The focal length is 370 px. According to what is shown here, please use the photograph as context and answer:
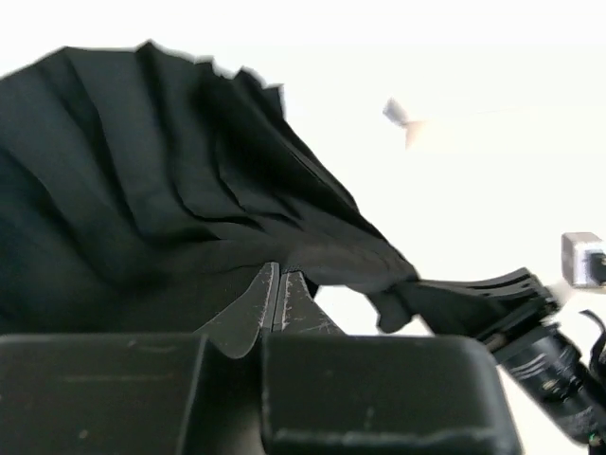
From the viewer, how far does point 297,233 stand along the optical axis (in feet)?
1.073

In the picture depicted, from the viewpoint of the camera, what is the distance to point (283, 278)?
0.126m

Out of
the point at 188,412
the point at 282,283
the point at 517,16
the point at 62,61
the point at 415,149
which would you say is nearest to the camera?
the point at 188,412

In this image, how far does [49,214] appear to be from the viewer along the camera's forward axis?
0.875 ft

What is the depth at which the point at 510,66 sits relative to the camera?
61.7 centimetres

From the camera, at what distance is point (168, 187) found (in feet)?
1.021

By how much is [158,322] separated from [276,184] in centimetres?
15.7

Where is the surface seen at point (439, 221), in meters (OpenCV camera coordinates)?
(0.325, -0.022, 0.836)

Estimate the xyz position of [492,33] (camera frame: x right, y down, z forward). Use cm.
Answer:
(28.9, -28.9, 53.9)

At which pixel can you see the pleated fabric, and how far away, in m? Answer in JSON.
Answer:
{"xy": [143, 190], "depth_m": 0.299}

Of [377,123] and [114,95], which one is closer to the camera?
[114,95]

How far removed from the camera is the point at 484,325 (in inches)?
13.41

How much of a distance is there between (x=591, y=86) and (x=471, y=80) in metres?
0.197

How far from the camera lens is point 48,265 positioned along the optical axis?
261mm

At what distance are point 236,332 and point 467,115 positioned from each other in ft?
2.903

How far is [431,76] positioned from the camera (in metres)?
0.686

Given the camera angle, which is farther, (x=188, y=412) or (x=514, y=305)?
(x=514, y=305)

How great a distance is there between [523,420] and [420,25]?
2.429 ft
